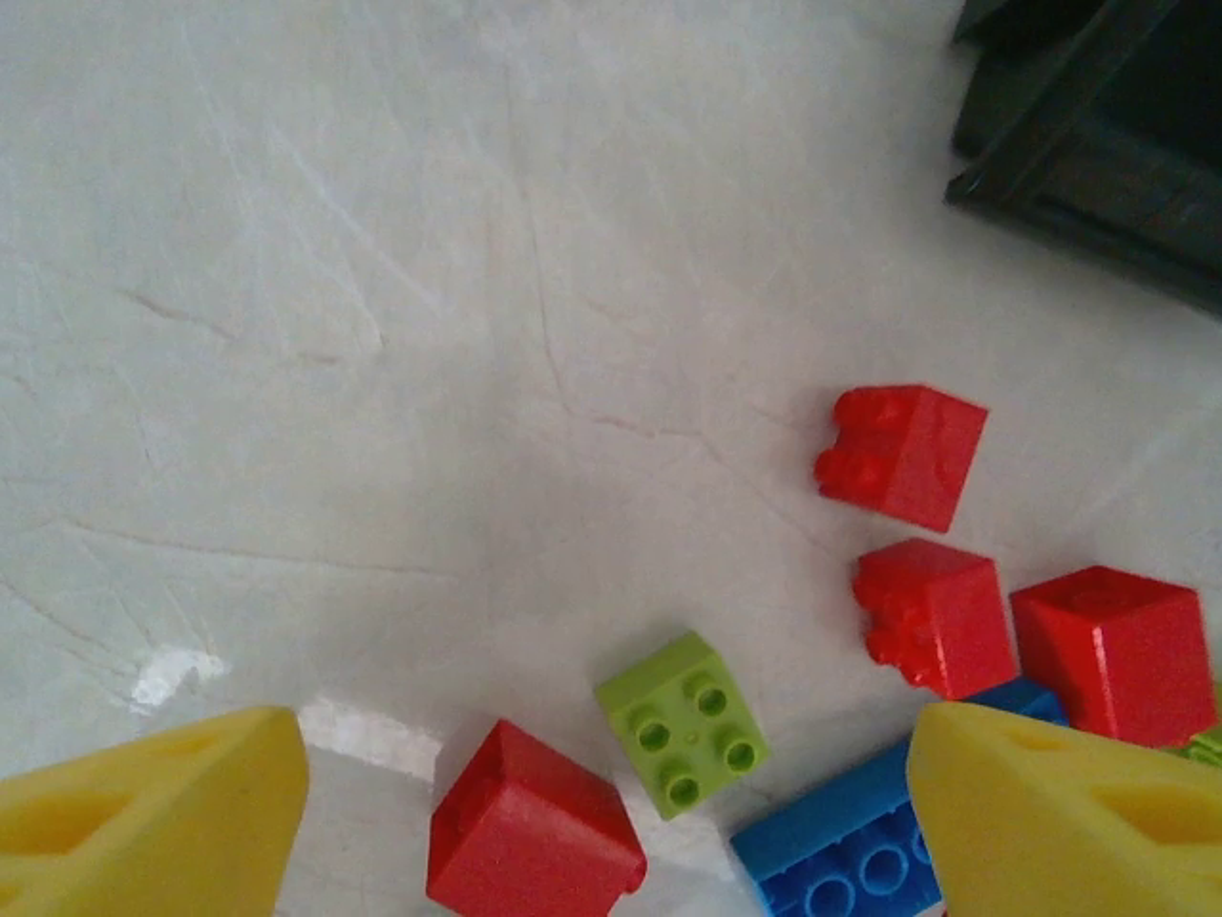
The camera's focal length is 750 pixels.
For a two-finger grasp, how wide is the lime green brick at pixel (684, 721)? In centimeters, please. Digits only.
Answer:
3.1
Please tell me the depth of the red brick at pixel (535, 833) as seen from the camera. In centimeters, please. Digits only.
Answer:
16.3
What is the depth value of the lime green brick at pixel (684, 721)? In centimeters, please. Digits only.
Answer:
18.0
